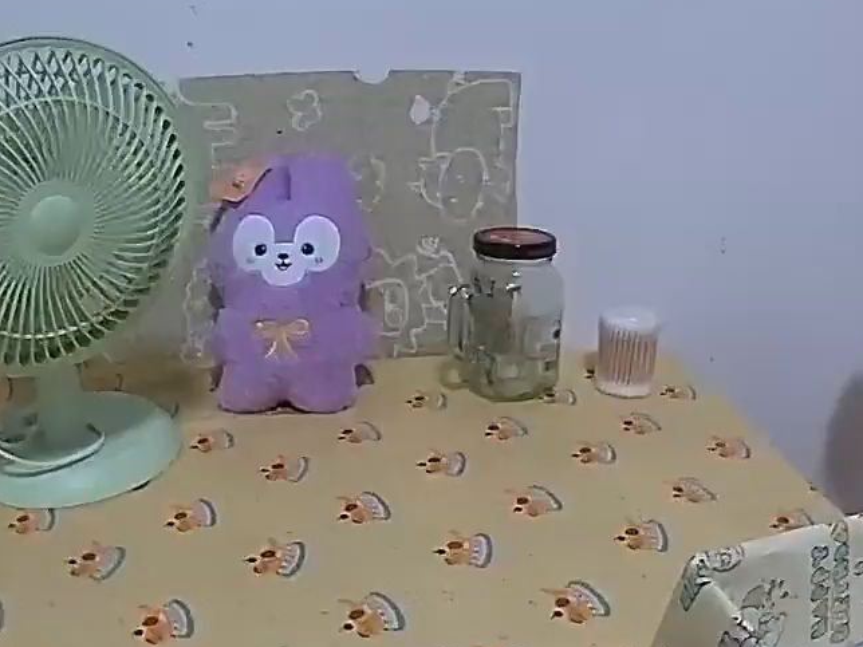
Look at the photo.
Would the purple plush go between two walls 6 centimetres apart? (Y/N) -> N
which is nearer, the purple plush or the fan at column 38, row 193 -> The fan
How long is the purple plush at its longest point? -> 22.4 centimetres
